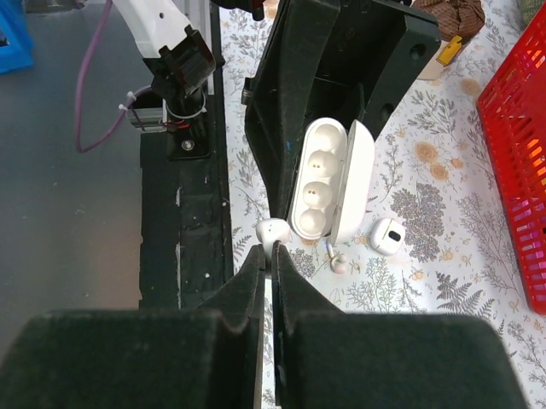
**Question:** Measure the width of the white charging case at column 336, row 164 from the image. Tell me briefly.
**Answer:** Maybe 0.037 meters.

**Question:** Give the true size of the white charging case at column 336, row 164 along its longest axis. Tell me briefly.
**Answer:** Roughly 0.060 meters.

